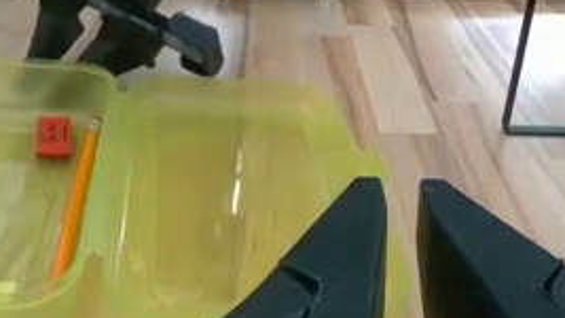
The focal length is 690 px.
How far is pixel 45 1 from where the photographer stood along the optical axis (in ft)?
1.610

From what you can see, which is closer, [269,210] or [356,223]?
[356,223]

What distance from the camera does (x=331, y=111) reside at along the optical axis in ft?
1.526

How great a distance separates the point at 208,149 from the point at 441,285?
0.371 meters

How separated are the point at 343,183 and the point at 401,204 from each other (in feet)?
0.120

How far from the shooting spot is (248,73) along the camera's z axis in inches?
21.73

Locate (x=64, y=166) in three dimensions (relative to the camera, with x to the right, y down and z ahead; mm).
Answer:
(-131, 3, 431)

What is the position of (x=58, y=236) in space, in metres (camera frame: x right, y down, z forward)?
(-0.117, 0.039, 0.377)

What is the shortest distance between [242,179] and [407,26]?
30.4 centimetres

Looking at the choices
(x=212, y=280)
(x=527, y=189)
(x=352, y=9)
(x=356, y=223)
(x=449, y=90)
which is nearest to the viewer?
(x=356, y=223)

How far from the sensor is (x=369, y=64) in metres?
0.573

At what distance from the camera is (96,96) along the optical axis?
0.456 m

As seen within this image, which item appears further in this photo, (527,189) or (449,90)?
(449,90)

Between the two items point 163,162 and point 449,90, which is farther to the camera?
point 449,90

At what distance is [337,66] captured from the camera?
57.1 cm

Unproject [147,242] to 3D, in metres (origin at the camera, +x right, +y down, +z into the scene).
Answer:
(-0.070, 0.043, 0.377)

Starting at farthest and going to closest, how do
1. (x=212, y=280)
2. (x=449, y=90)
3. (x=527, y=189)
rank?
(x=449, y=90), (x=527, y=189), (x=212, y=280)

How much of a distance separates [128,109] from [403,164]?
17.9 centimetres

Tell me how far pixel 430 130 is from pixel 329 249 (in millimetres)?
419

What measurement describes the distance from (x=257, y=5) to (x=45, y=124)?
30.9cm

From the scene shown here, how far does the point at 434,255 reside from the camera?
94 millimetres

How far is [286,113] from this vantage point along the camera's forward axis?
47.9cm

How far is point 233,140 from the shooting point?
46.3 cm
